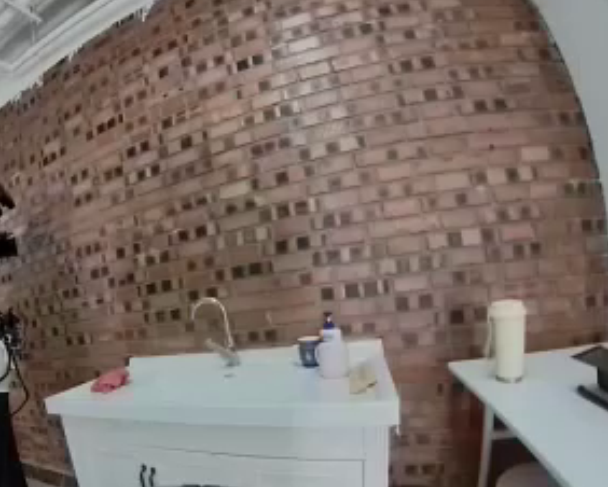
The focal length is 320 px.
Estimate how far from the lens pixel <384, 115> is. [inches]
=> 45 in
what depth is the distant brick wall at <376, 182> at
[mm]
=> 1133 mm
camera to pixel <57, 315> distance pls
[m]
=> 1.26 m
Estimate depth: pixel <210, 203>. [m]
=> 1.20 m
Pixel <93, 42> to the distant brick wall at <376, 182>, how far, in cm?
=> 150 cm
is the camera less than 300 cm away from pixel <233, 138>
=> Yes
